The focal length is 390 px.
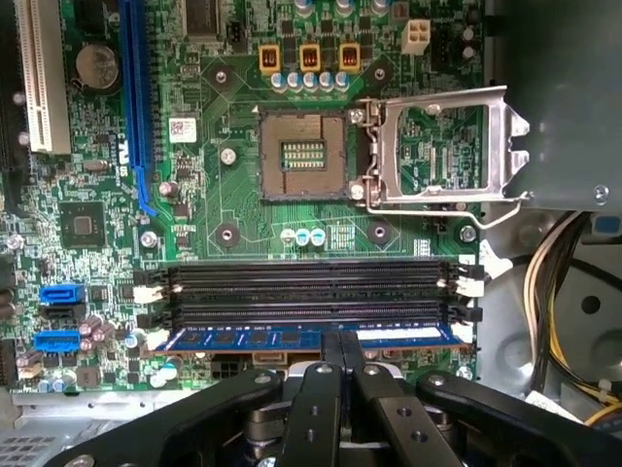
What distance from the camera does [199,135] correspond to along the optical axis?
0.605 feet

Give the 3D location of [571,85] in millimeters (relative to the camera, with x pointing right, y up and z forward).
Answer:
(91, 54, 133)

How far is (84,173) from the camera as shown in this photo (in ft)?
0.61

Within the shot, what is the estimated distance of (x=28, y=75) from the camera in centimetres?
16.8

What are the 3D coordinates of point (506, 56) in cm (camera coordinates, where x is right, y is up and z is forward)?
(9.2, 8.5, 17.8)

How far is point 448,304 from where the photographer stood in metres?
0.18

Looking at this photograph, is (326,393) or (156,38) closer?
(326,393)

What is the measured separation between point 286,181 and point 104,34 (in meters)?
0.11

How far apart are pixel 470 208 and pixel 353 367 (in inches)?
4.07

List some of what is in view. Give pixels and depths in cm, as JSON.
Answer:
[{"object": "ram", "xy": [244, 339], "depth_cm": 17.8}, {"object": "green motherboard", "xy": [224, 204], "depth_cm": 18.8}, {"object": "open CPU socket", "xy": [306, 157], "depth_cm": 18.5}]

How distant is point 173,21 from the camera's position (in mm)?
179

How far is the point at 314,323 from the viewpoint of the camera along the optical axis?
0.615 feet

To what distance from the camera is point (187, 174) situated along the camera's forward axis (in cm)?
18.6

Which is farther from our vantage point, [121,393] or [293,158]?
[121,393]

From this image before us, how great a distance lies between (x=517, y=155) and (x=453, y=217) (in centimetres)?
4.1

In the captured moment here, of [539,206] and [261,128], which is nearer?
[539,206]

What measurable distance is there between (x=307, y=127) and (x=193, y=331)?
0.11 metres

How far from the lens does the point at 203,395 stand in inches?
4.03
